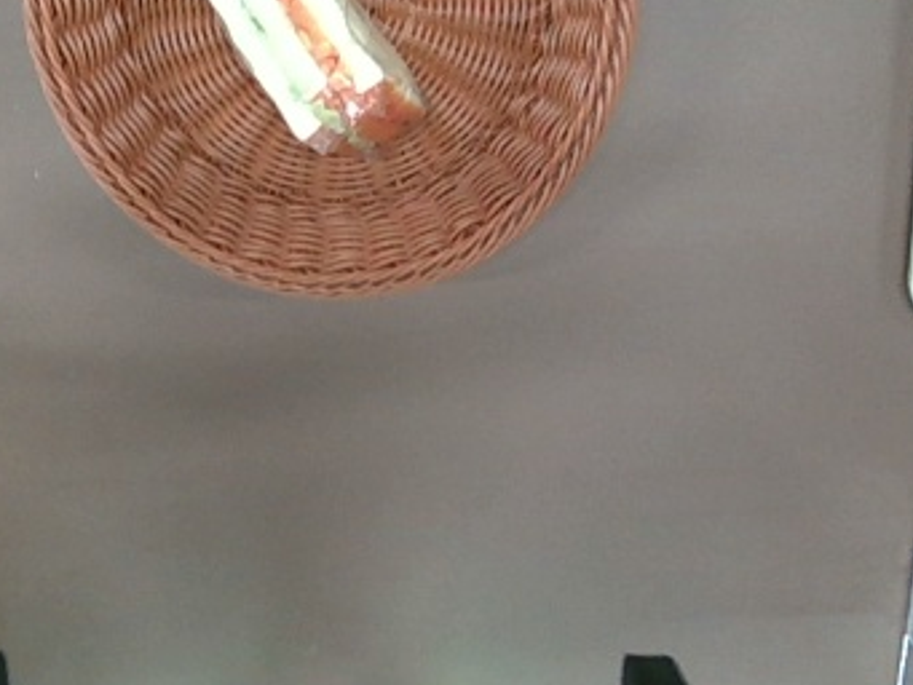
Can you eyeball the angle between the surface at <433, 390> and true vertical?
Roughly 90 degrees
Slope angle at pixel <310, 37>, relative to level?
Roughly 44 degrees
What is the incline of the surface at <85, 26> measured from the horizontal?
Roughly 59 degrees
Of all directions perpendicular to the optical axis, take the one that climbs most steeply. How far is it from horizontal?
Roughly 23 degrees
